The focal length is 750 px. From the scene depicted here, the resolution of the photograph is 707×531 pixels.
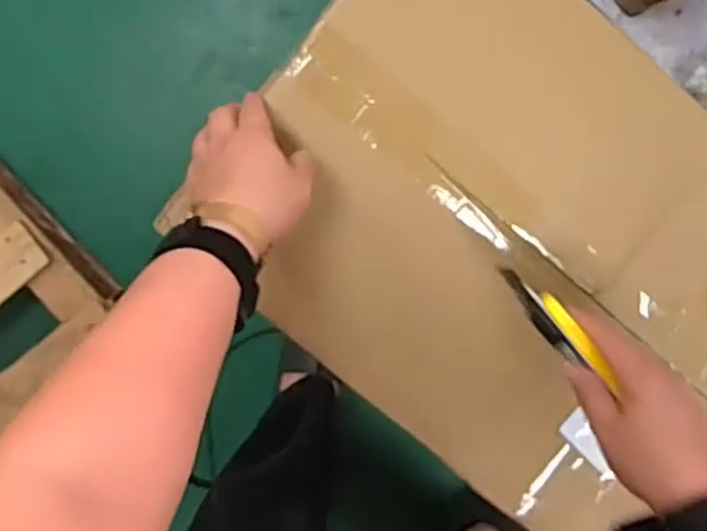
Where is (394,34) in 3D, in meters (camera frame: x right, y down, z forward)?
(0.033, -0.186, 0.576)

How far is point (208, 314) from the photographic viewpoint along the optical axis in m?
0.423

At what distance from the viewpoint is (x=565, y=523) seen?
672mm

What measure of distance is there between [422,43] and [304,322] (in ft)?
0.799

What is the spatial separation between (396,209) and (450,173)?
5.4 centimetres

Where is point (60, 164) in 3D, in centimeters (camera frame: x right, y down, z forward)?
(-40.5, -15.0, 108.4)

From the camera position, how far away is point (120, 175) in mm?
1087

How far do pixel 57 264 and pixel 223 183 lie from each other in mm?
644

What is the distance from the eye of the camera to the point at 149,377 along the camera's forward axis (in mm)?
376

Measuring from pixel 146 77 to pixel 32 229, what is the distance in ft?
0.826

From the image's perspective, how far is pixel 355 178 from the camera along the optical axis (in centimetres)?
60.1

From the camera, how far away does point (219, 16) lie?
1049mm

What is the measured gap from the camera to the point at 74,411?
34.3cm

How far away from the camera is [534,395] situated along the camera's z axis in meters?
0.658

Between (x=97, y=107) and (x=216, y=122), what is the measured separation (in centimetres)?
60.8

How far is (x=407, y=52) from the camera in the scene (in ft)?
1.917

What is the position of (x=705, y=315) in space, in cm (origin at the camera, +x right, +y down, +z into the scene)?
(30.6, 4.0, 64.2)
